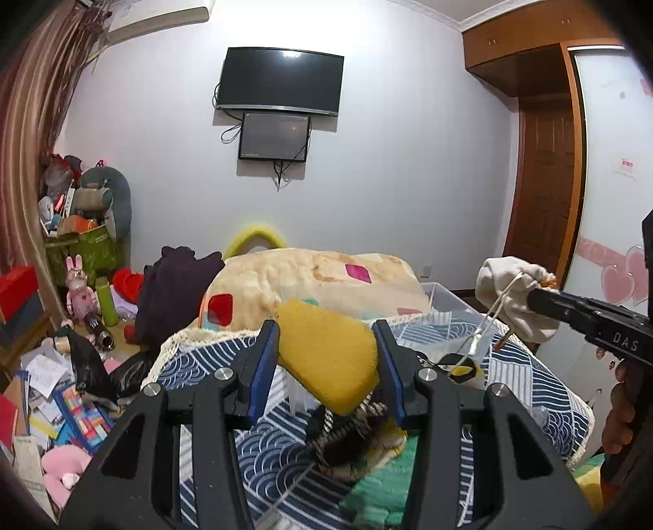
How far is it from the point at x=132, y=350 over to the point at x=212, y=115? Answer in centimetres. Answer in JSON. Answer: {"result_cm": 131.3}
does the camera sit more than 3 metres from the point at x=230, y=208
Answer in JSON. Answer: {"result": false}
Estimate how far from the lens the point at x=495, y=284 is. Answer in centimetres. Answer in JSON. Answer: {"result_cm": 16.9}
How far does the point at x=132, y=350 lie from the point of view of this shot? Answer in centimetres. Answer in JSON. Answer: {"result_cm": 57.9}
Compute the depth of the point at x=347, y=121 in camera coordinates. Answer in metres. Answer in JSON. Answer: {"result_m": 1.391}
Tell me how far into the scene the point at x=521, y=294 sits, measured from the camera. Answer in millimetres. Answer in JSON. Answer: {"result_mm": 150}
